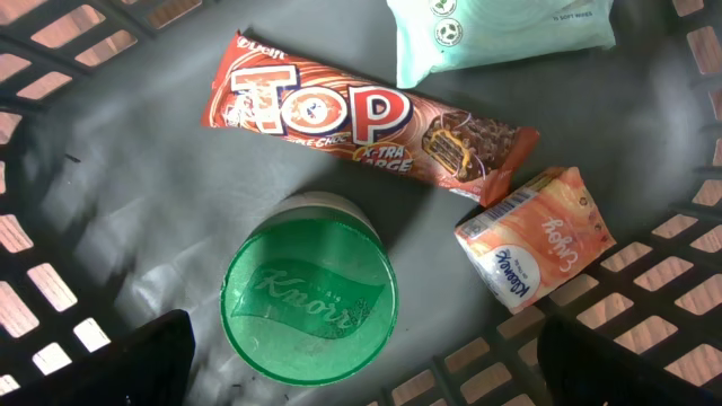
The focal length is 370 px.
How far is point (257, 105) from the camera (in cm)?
18.6
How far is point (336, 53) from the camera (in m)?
0.203
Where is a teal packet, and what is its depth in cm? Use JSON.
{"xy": [457, 34], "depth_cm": 18.7}
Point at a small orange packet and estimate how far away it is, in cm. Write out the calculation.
Location: (539, 236)
Edge pixels: (481, 274), (594, 201)
Span in the image = √((594 - 481)² + (274 - 201)²) = 135 px
Physical span ≈ 7.3 cm
Distance = focal length × physical span / span in the image = 370 × 7.3 / 135 = 20.0 cm
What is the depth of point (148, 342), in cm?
7.9
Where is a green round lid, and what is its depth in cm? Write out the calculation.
Location: (309, 305)
Edge pixels: (221, 296), (396, 296)
Span in the image = 396 - 221 = 175 px
Physical span ≈ 6.4 cm
Distance = focal length × physical span / span in the image = 370 × 6.4 / 175 = 13.5 cm
